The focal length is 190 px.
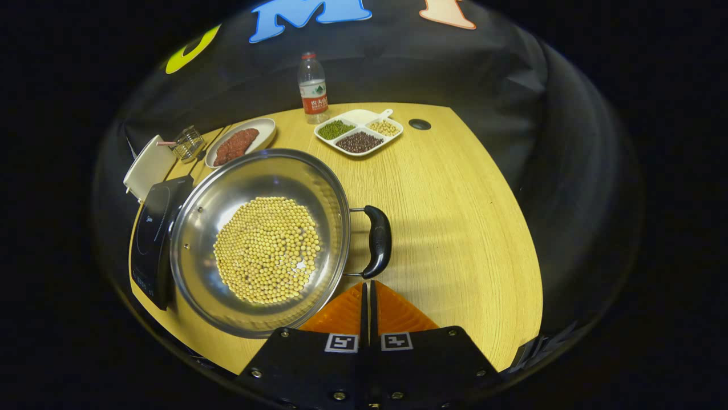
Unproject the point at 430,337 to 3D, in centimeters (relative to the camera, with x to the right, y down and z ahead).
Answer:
(3.0, 6.7, 5.7)

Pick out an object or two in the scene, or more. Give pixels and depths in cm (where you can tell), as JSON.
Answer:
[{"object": "water bottle", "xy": [312, 88]}, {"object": "black induction cooktop", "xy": [150, 239]}, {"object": "wire basket", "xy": [187, 143]}, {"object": "steel pot", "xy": [273, 171], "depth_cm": 24.3}, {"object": "wooden table", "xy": [455, 228], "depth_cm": 22.8}]

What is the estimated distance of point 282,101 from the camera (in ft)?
1.46

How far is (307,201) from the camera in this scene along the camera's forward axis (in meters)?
0.24

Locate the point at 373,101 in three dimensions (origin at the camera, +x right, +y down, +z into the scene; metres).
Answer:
(0.030, -0.354, 0.472)

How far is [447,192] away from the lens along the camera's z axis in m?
0.26

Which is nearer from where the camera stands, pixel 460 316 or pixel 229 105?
pixel 460 316

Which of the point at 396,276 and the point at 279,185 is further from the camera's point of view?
the point at 279,185

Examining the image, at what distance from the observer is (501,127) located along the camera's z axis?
1.429 ft

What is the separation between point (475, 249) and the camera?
0.677 ft

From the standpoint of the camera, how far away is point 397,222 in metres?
0.24

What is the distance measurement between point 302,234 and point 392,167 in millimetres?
187

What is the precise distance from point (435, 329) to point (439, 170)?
0.925 feet

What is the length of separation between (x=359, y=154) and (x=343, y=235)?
0.19m

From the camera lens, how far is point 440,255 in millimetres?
207

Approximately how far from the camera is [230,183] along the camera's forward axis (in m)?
0.24

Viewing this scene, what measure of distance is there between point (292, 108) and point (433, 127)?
1.400ft

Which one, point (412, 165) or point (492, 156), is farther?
point (492, 156)
